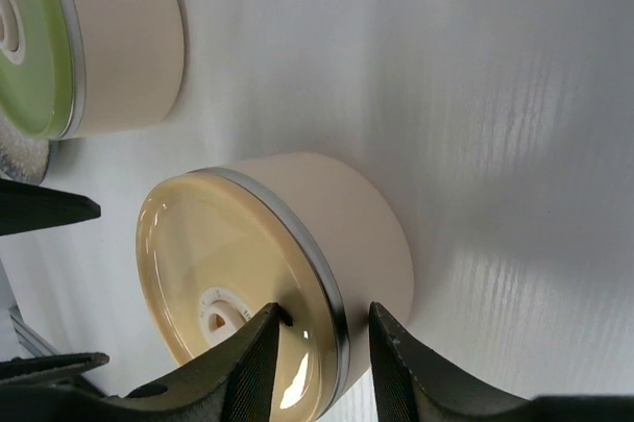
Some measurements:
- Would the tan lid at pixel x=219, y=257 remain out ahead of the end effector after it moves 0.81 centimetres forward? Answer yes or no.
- yes
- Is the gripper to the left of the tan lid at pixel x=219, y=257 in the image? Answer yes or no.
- no
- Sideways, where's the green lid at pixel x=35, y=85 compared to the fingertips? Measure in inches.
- 5.8 inches left
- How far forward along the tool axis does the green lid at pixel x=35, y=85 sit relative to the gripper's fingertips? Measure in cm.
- 11.8 centimetres
